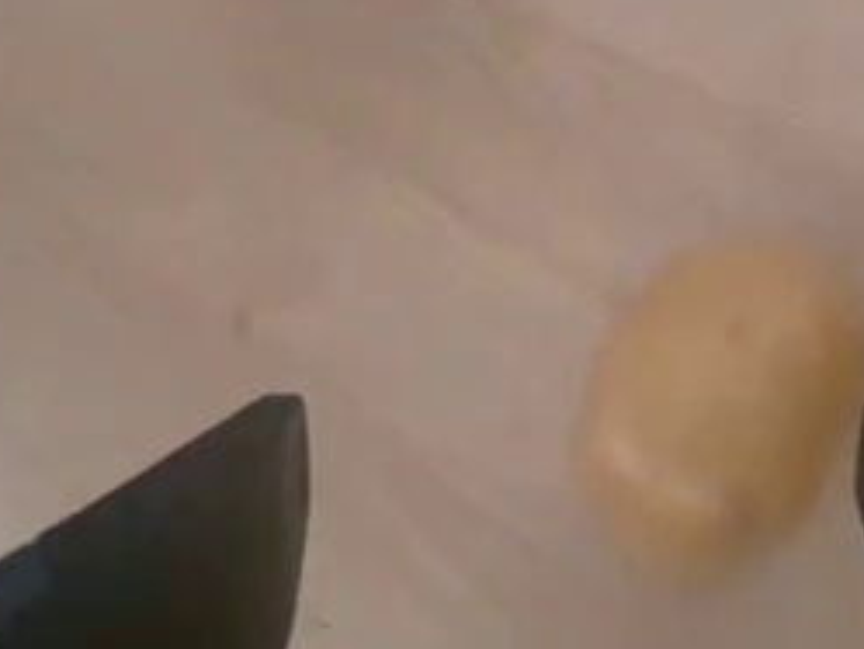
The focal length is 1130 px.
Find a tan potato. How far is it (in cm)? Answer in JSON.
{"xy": [737, 352], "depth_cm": 18.2}
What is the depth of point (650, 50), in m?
0.225
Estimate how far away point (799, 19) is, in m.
0.216
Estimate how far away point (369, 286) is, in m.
0.242
